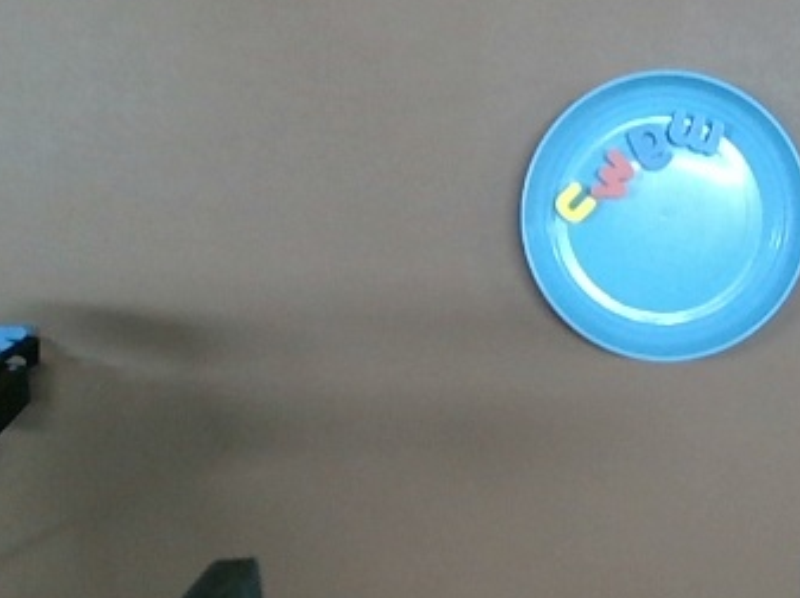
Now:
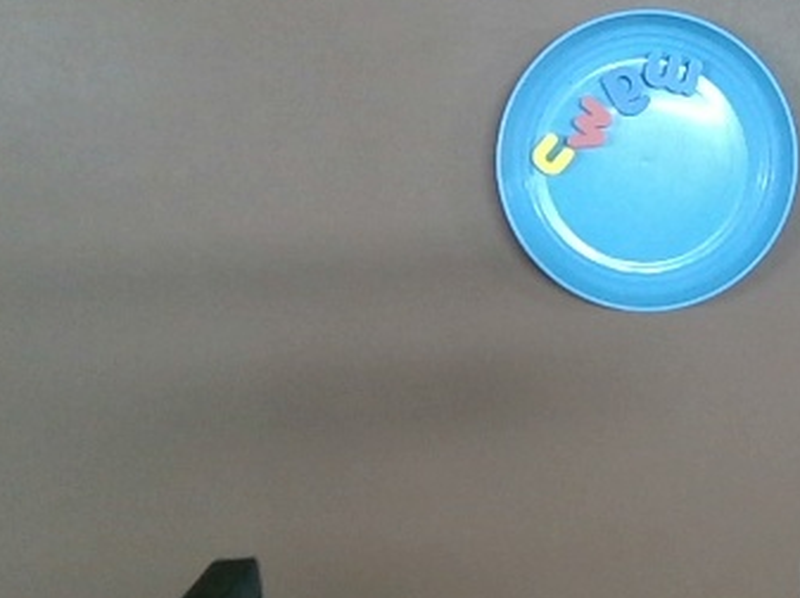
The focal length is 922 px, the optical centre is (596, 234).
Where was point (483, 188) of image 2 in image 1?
[507, 231]
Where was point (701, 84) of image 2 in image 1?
[722, 145]
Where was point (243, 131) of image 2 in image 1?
[280, 159]
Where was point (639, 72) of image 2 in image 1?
[664, 129]
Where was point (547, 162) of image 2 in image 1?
[569, 210]
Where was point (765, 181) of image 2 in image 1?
[778, 242]
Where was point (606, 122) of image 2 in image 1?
[629, 175]
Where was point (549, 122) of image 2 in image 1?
[574, 171]
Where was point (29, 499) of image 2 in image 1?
[37, 503]
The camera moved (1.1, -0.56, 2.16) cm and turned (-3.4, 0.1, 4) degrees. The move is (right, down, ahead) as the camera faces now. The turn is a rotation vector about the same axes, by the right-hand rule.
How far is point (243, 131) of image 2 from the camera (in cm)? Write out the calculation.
In image 1: (280, 159)
Lens distortion: small
Without the rotation = (280, 159) rotated by (3.4, -0.1, -4) degrees = (270, 126)
Parallax in x = 270 − 243 = 27 px
Pixels from centre = 270 − 596 = -326 px
Depth = (focal length × move right − pixels from centre × move ahead) / parallax = (922 × 1.1 − (-326) × 2.16) / 27 = (1014.2 − (-704.16)) / 27 = 1718.36 / 27 = 63.6 cm
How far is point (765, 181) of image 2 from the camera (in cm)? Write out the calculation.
In image 1: (778, 242)
Lens distortion: small
Without the rotation = (778, 242) rotated by (3.4, -0.1, -4) degrees = (775, 175)
Parallax in x = 775 − 765 = 10 px
Pixels from centre = 775 − 596 = 179 px
Depth = (focal length × move right − pixels from centre × move ahead) / parallax = (922 × 1.1 − 179 × 2.16) / 10 = (1014.2 − 386.64) / 10 = 627.56 / 10 = 62.8 cm
